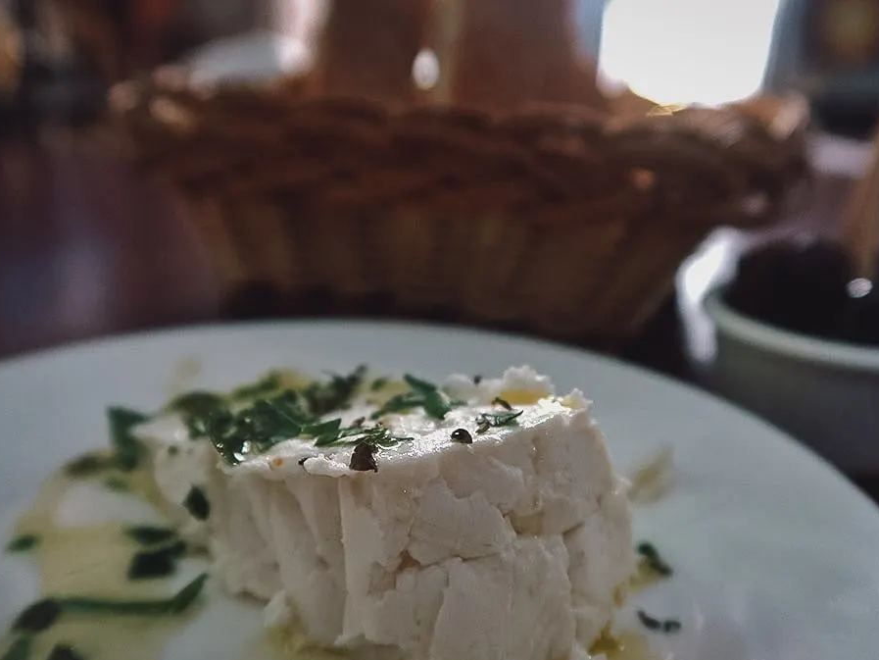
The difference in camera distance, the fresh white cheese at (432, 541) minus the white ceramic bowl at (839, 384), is -2.2in.
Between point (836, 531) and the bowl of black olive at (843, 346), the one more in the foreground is point (836, 531).
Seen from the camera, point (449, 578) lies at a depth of 7.5in.
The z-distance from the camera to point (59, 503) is 8.9in.
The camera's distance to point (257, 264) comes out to 12.6in.
